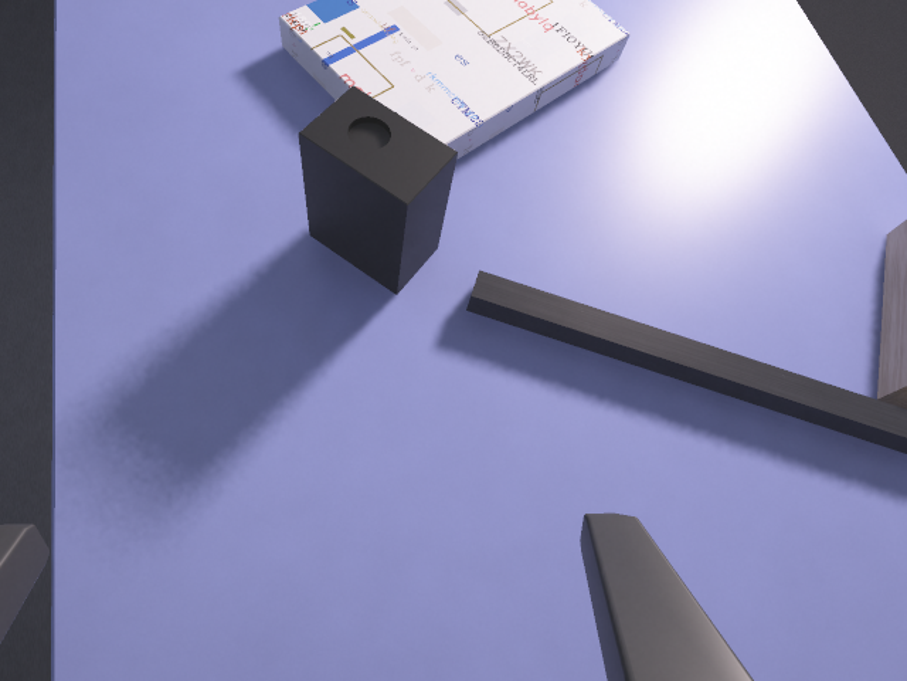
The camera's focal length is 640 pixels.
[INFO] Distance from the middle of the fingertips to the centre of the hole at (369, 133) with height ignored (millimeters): 190 mm
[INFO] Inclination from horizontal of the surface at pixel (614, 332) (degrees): 1 degree
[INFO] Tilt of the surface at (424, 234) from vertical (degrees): 0 degrees
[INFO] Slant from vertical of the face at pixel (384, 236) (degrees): 0 degrees
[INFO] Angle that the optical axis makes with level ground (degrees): 64 degrees
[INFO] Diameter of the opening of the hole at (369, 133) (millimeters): 19 mm
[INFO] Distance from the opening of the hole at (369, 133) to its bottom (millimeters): 4 mm
